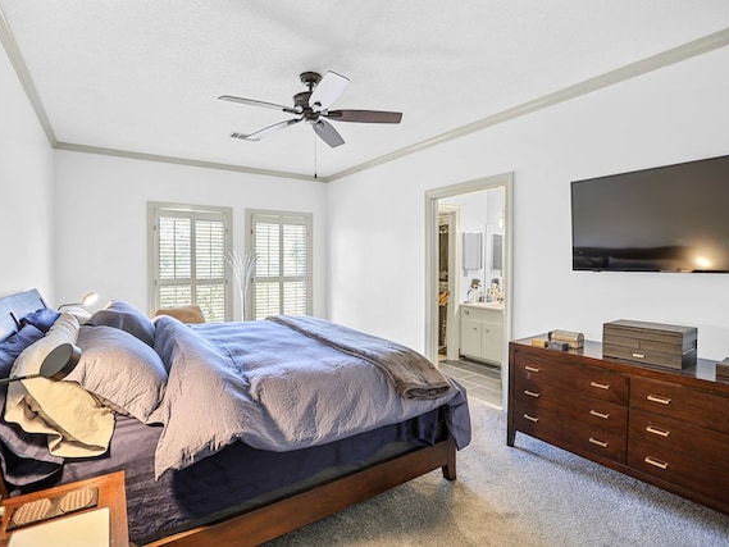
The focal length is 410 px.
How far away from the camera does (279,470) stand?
1.83 m

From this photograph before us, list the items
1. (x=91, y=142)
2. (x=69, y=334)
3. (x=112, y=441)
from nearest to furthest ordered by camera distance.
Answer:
(x=112, y=441), (x=69, y=334), (x=91, y=142)

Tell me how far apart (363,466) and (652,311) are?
82.7 inches

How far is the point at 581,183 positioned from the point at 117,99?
3.54m

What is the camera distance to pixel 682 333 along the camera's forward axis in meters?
2.20

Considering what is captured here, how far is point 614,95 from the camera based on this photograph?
9.18 ft

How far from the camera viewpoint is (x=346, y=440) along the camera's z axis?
6.61 ft

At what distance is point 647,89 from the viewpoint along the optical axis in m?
2.65

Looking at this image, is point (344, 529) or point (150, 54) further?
point (150, 54)

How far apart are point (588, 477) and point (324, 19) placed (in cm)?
307

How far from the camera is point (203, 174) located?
512 centimetres

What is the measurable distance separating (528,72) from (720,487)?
8.40 ft

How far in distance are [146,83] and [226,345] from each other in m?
1.94

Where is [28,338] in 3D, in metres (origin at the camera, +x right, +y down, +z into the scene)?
(-1.59, 0.31, 1.88)

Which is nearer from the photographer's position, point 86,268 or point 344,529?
point 344,529

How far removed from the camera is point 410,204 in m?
4.59

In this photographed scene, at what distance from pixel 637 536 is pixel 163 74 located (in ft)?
12.5

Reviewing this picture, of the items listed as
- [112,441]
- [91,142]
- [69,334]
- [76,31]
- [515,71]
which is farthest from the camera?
[91,142]

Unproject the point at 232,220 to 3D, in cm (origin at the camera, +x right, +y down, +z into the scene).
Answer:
(-175, -69, 532)

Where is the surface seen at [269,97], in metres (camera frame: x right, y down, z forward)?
(-0.74, -1.36, 3.12)

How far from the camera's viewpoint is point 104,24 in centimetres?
215

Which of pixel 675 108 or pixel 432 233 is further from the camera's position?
pixel 432 233

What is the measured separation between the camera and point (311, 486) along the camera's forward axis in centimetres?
196
